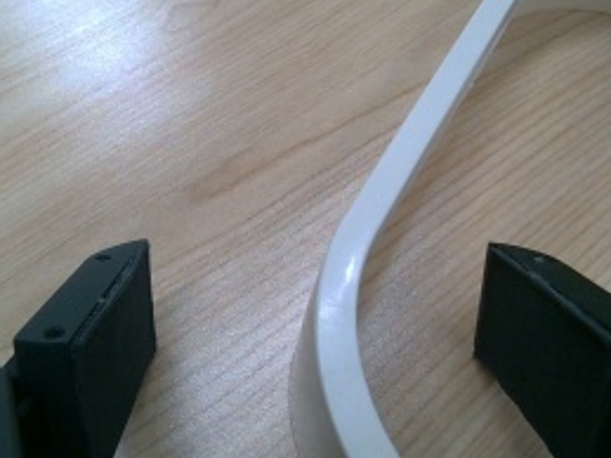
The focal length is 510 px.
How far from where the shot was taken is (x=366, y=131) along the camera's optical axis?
0.137 metres

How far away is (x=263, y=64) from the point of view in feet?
0.487

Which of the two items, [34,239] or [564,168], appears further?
[564,168]

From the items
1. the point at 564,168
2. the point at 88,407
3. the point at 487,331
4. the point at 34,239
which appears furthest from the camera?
the point at 564,168

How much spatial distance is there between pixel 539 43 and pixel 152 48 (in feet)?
0.378

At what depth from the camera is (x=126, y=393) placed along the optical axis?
0.077m

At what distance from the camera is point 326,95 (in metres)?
0.143

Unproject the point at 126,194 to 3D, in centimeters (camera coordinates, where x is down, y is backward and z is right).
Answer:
(-0.8, -12.2, -4.4)

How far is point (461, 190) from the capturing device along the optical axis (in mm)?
129

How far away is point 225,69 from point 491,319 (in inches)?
3.94

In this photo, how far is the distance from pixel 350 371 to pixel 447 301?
4.5cm

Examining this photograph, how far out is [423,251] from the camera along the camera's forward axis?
119 mm

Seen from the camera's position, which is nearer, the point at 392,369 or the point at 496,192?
the point at 392,369

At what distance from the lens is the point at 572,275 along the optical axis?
0.262 feet

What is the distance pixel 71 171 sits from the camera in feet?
0.410

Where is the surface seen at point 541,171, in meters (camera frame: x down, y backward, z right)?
(-0.014, -0.133, 0.059)

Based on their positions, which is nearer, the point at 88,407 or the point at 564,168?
the point at 88,407

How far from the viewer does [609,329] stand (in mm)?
66

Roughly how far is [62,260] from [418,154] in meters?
0.080

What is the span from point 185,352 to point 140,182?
0.149 ft

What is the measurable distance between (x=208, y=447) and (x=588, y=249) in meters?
0.095

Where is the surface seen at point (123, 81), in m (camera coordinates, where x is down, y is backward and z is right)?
(-0.041, -0.142, -0.051)

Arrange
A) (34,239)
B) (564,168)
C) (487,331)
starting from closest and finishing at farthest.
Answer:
1. (487,331)
2. (34,239)
3. (564,168)
